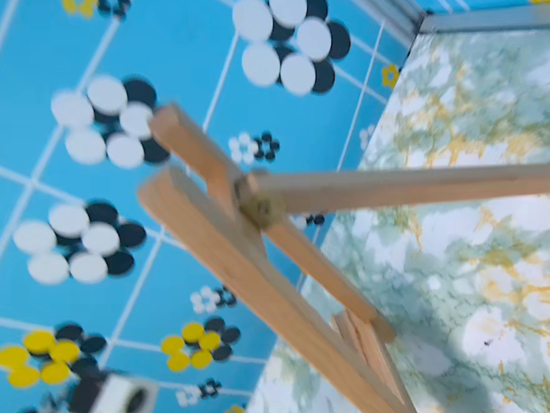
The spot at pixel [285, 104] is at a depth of 23 inches.
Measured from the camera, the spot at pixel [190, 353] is 25 inches away.
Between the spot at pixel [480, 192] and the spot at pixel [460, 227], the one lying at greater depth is the spot at pixel [460, 227].
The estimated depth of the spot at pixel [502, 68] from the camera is 15 inches.
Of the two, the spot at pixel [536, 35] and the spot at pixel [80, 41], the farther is the spot at pixel [80, 41].
